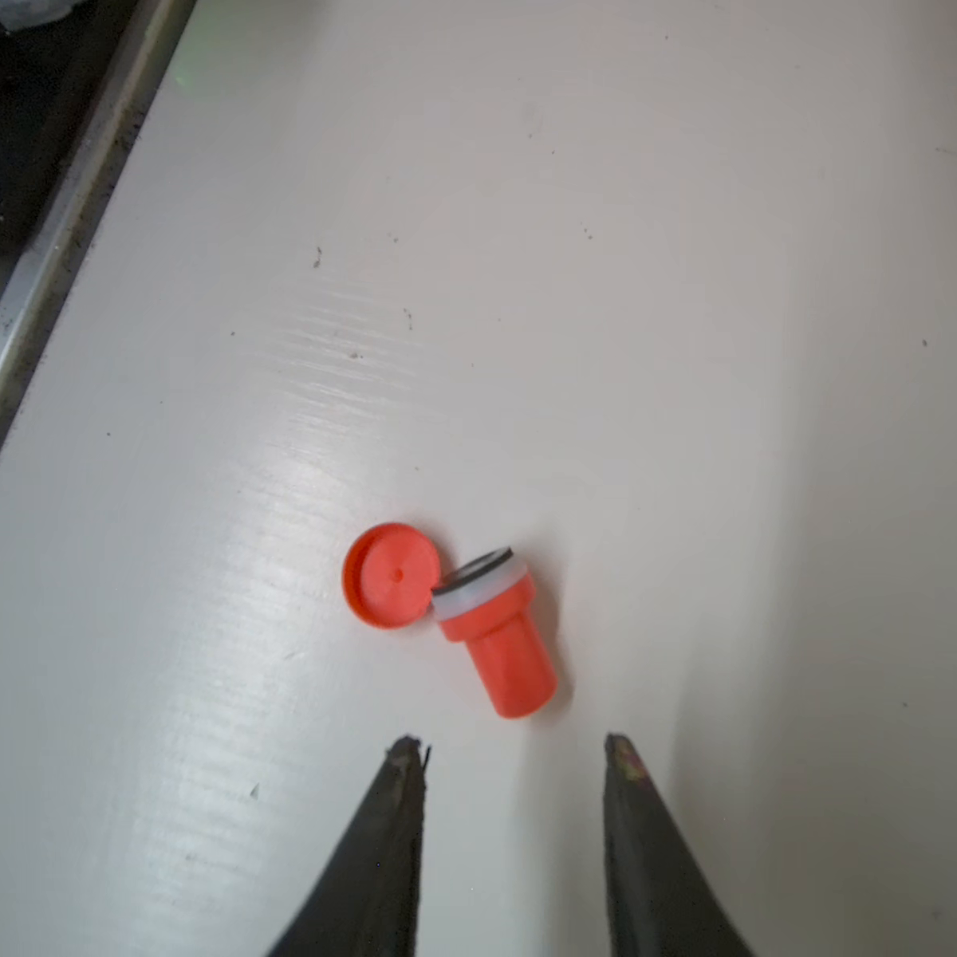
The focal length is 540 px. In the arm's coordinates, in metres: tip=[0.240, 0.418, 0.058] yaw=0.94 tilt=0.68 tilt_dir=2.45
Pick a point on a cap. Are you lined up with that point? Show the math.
Cap: pixel (392, 575)
Where the gripper would land if it went straight down: (509, 724)
Offset right in the picture ≈ -0.031 m
Offset up in the picture ≈ 0.034 m
Picture right, in the arm's axes = (cos(yaw), sin(yaw)) = (cos(0.94), sin(0.94)) = (0.590, 0.808)
Picture up, in the arm's axes = (-sin(yaw), cos(yaw)) = (-0.808, 0.590)
Move = offset right × picture right + offset up × picture up = -0.031 × (0.590, 0.808) + 0.034 × (-0.808, 0.590) = (-0.046, -0.005) m
Goal = tip + move = (0.240, 0.418) + (-0.046, -0.005) = (0.194, 0.413) m
Distance to move = √((-0.046)² + (-0.005)²) = 0.046 m
Lined up (within 0.02 m)? 0.046 ≥ 0.02, so no
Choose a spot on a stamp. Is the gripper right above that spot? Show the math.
Stamp: pixel (496, 643)
Where the gripper would land if it went straight down: (509, 724)
Offset right in the picture ≈ -0.004 m
Offset up in the picture ≈ 0.018 m
Picture right, in the arm's axes = (cos(yaw), sin(yaw)) = (cos(0.94), sin(0.94)) = (0.590, 0.808)
Picture up, in the arm's axes = (-sin(yaw), cos(yaw)) = (-0.808, 0.590)
Move = offset right × picture right + offset up × picture up = -0.004 × (0.590, 0.808) + 0.018 × (-0.808, 0.590) = (-0.017, 0.007) m
Goal = tip + move = (0.240, 0.418) + (-0.017, 0.007) = (0.223, 0.425) m
Distance to move = √((-0.017)² + 0.007²) = 0.018 m
Lined up (within 0.02 m)? 0.018 < 0.02, so yes
